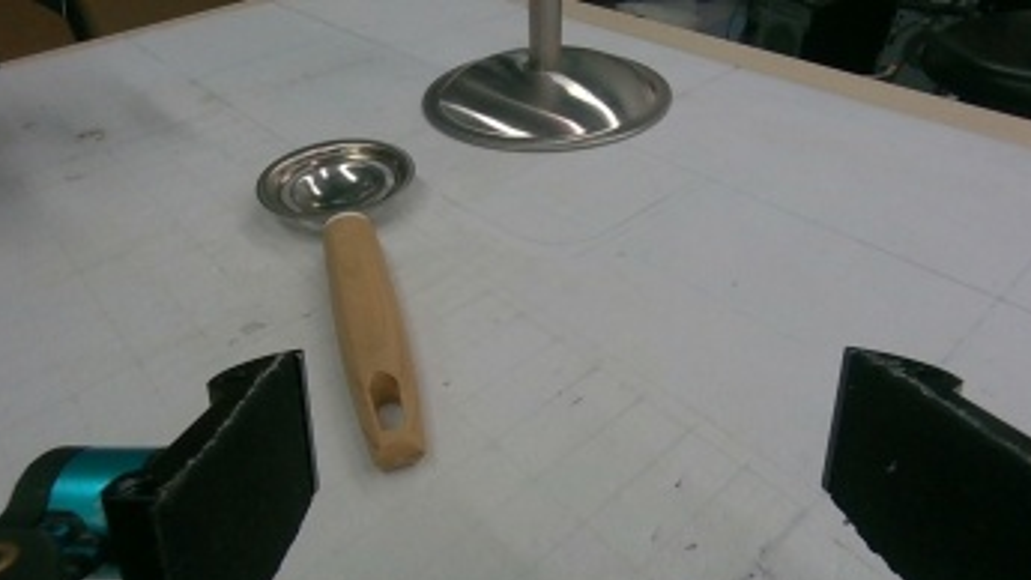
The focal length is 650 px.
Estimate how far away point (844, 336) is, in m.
0.228
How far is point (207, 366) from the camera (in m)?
0.235
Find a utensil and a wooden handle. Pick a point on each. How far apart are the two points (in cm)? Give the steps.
Utensil: pixel (333, 180), depth ≈ 31.3 cm
Wooden handle: pixel (369, 321), depth ≈ 22.1 cm
Gap in the image plane ≈ 8.1 cm
Depth gap = 31.3 - 22.1 = 9.2 cm
Straight-line distance = sqrt(gap in the image plane^2 + depth gap^2) = sqrt(8.1^2 + 9.2^2) = 12.3 cm
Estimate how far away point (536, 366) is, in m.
0.226
